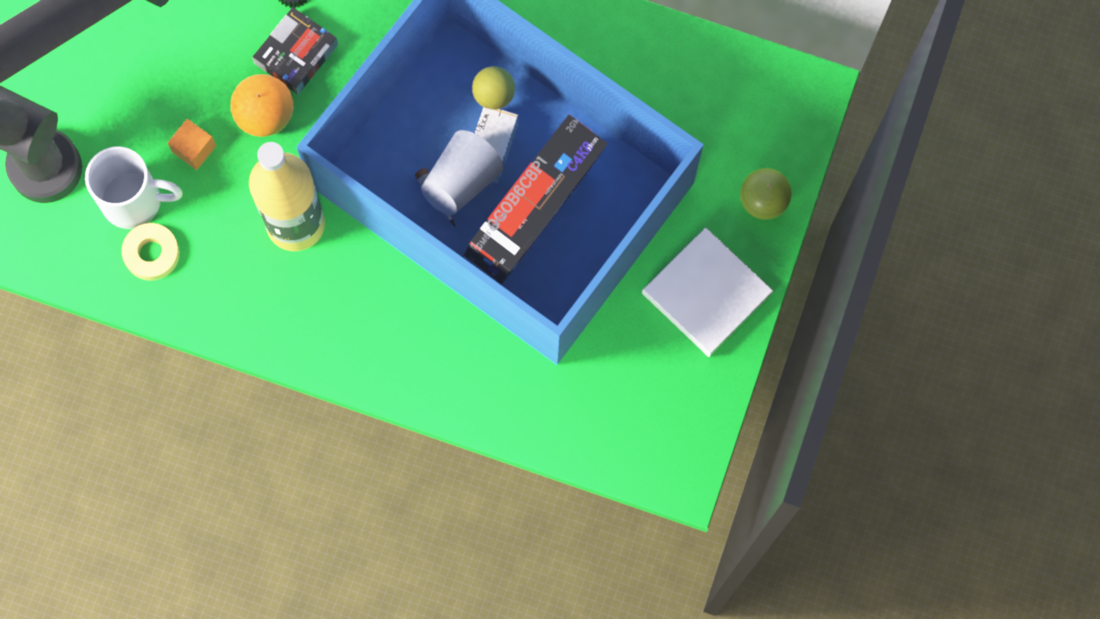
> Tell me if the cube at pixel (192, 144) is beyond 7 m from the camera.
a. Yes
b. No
b.
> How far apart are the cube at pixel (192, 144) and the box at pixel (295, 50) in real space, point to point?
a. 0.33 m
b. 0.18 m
b.
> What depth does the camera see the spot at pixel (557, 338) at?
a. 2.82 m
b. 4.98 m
a.
